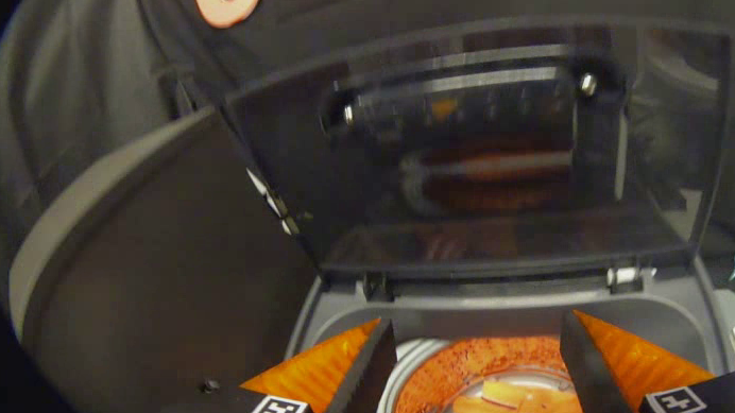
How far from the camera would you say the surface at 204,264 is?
Looks like 27.8 centimetres.
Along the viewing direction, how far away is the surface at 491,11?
Close to 53.1 centimetres.
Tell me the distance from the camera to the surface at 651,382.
It's about 6.6 centimetres away.
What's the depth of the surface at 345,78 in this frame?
Somewhere near 24.1 centimetres.
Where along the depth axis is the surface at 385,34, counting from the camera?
65.2 centimetres or so.
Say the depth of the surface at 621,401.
Roughly 6.3 centimetres.
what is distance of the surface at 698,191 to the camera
It's about 18.6 centimetres away.
